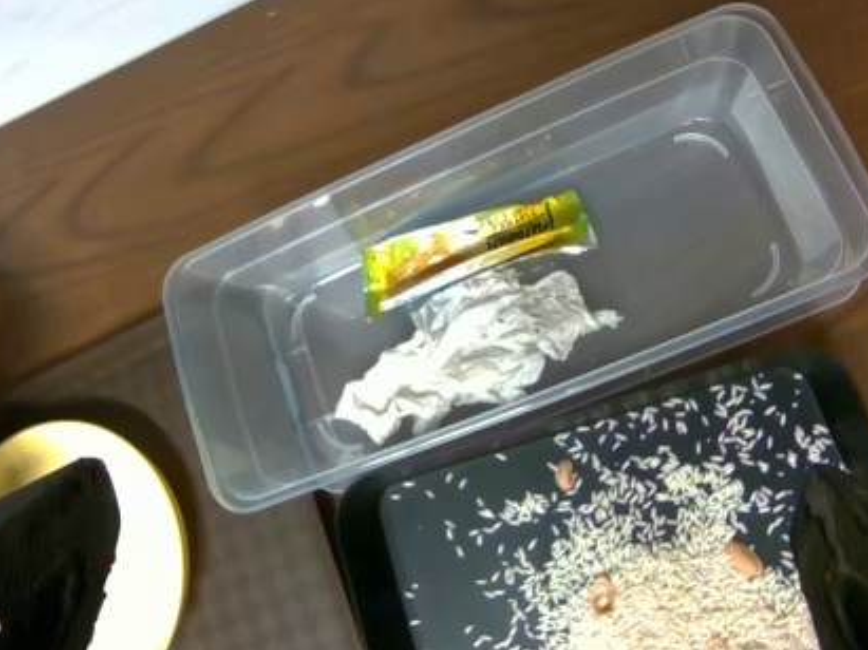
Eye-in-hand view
**Question:** How far away from the fingertips is the black tray at <820, 387>, in cm? Leave out the unit.
**Answer:** 32.4

